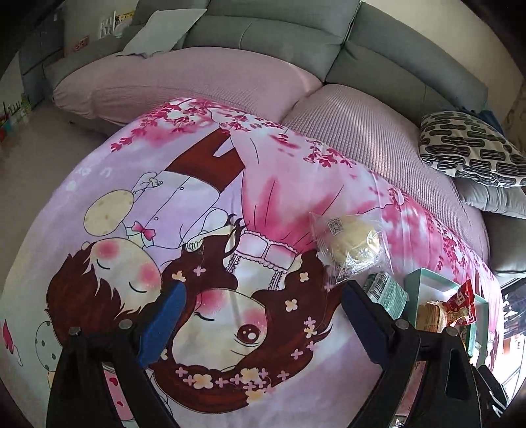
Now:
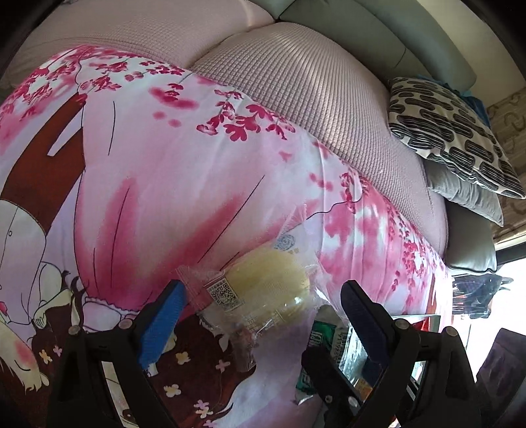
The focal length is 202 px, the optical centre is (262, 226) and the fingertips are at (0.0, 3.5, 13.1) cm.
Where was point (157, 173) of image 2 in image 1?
[288, 177]
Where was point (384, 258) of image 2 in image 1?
[427, 243]
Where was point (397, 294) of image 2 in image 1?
[444, 273]
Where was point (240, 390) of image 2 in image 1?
[336, 315]
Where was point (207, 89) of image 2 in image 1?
[301, 139]
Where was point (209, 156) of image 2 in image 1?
[313, 172]
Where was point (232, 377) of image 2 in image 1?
[333, 299]
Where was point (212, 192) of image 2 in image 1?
[318, 190]
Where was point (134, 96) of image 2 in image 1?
[262, 137]
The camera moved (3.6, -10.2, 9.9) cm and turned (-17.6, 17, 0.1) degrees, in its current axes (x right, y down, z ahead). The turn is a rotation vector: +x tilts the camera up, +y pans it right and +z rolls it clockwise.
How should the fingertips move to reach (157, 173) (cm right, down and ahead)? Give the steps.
In image 1: (288, 177)
Lens distortion: significant, but it mostly cancels in the depth
Without the rotation = (288, 177) rotated by (17.6, -17, -0.1) degrees = (226, 102)
Shift in y = 102 - 173 = -71 px
Pixels from centre = 102 - 226 = -124 px
Depth = (focal length × move down - pixels from centre × move ahead) / shift = (202 × (-10.2) - (-124) × 9.9) / (-71) = (-2060.4 - (-1227.6)) / (-71) = -832.8 / (-71) = 11.7 cm
Right of the camera ≈ -6.8 cm
Down from the camera ≈ -3.5 cm
Offset = (right, down, depth) - fingertips = (-6.8, -3.5, 11.7) - (0.0, 3.5, 13.1) = (-6.8, -7.0, -1.4) cm
If I closed now, would that point be between the fingertips? no
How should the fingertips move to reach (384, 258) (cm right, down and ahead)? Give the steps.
In image 1: (427, 243)
Lens distortion: significant, but it mostly cancels in the depth
Without the rotation = (427, 243) rotated by (17.6, -17, -0.1) degrees = (347, 182)
Shift in y = 182 - 258 = -76 px
Pixels from centre = 182 - 226 = -44 px
Depth = (focal length × move down - pixels from centre × move ahead) / shift = (202 × (-10.2) - (-44) × 9.9) / (-76) = (-2060.4 - (-435.6)) / (-76) = -1624.8 / (-76) = 21.4 cm
Right of the camera ≈ 15.0 cm
Down from the camera ≈ 3.9 cm
Offset = (right, down, depth) - fingertips = (15.0, 3.9, 21.4) - (0.0, 3.5, 13.1) = (15.0, 0.4, 8.3) cm
If I closed now, would that point be between the fingertips? no
